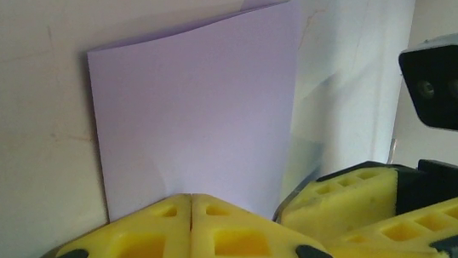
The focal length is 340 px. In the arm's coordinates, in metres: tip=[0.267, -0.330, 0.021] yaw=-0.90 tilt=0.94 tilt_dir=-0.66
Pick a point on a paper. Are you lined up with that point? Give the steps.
Paper: at (194, 113)
Spot straight below the gripper: (177, 205)
Gap right in the image ≈ 0.008 m
Gap up in the image ≈ 0.027 m
Image right, in the arm's axes = (cos(yaw), sin(yaw)) = (cos(-0.90), sin(-0.90)) = (0.622, -0.783)
Image up, in the arm's axes = (-sin(yaw), cos(yaw)) = (0.783, 0.622)
Move = gap right * image right + gap up * image up = 0.008 * (0.622, -0.783) + 0.027 * (0.783, 0.622) = (0.026, 0.011) m
Goal = tip + move = (0.267, -0.330) + (0.026, 0.011) = (0.293, -0.319) m
Distance to move = sqrt(0.026^2 + 0.011^2) = 0.028 m
Lined up (within 0.02 m)? 0.028 >= 0.02, so no
